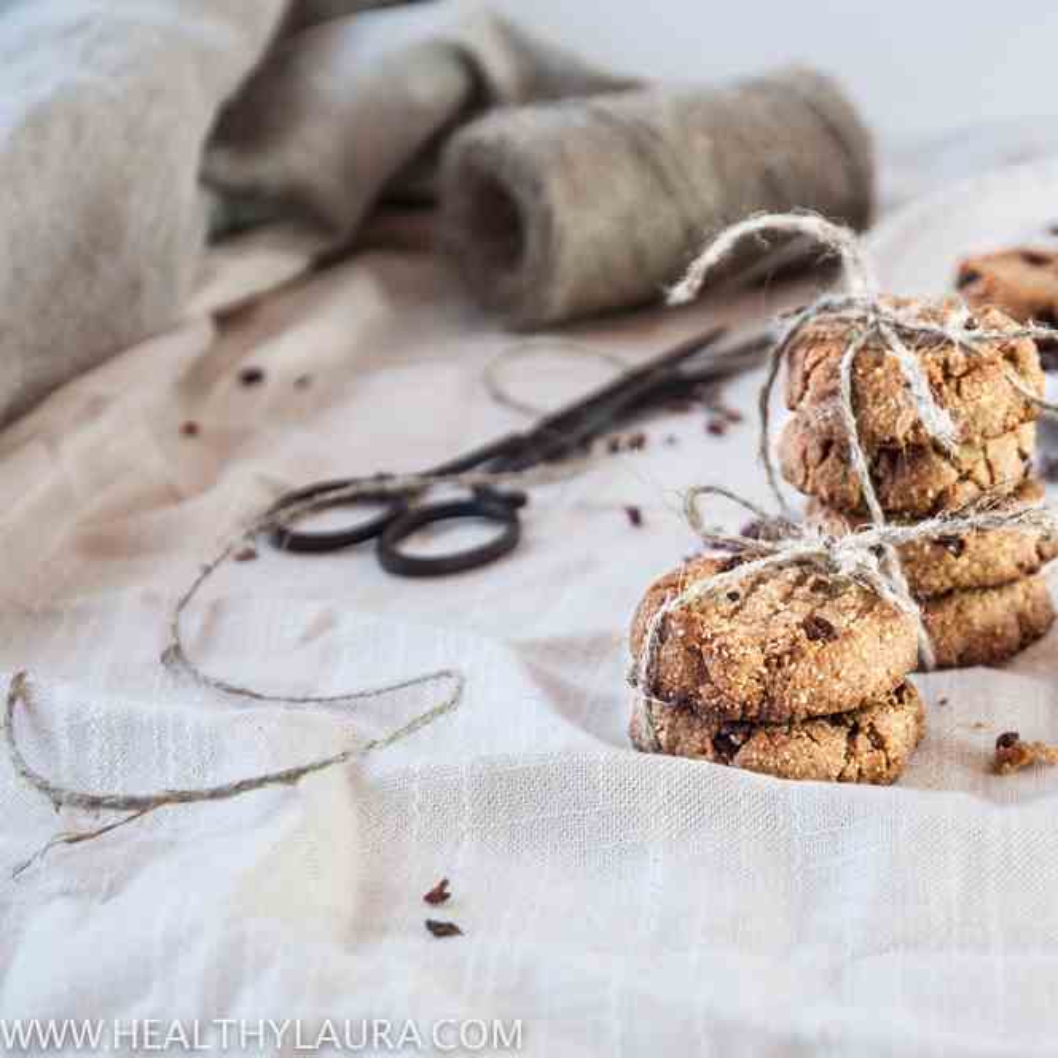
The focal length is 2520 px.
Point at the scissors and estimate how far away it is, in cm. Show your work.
Position in the image: (504, 461)
Edges: (279, 547), (767, 341)
Size in the image = √((767 - 279)² + (547 - 341)²) = 530 px
Actual size ≈ 12.5 cm
Distance = focal length × actual size / size in the image = 2520 × 12.5 / 530 = 59.4 cm
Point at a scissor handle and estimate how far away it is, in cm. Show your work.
Position in the image: (450, 512)
Edges: (378, 558), (528, 501)
Size in the image = √((528 - 378)² + (558 - 501)²) = 160 px
Actual size ≈ 3.5 cm
Distance = focal length × actual size / size in the image = 2520 × 3.5 / 160 = 55.1 cm
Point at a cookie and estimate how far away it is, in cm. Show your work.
Position in the image: (802, 741)
Edges: (633, 741), (920, 738)
Size in the image = √((920 - 633)² + (741 - 738)²) = 287 px
Actual size ≈ 5.1 cm
Distance = focal length × actual size / size in the image = 2520 × 5.1 / 287 = 44.8 cm
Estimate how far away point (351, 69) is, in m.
0.720
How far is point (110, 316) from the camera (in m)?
0.619
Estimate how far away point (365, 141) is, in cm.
71.3
